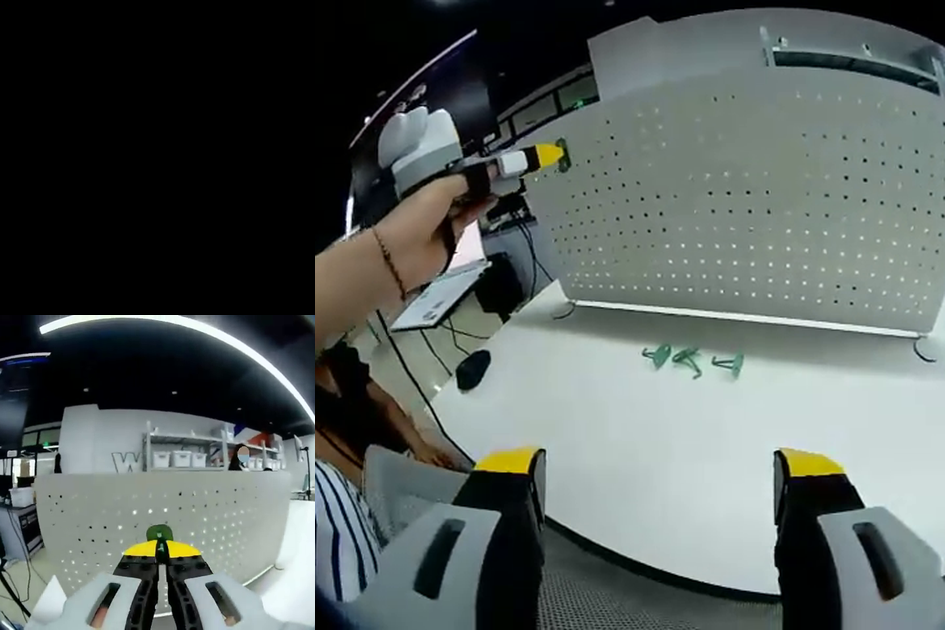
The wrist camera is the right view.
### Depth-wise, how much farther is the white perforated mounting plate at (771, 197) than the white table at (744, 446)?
4.3 cm

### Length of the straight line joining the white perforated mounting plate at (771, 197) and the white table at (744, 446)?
29.8 cm

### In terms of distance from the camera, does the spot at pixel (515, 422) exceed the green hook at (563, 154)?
Yes

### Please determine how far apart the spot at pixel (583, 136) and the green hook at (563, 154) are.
12.7 cm

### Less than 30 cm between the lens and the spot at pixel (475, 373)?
No

